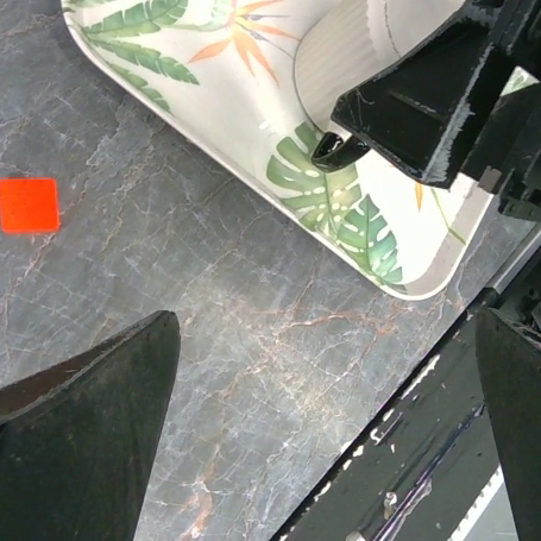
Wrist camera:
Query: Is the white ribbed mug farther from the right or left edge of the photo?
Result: Left.
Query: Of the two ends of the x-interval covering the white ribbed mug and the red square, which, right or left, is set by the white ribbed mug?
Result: Right.
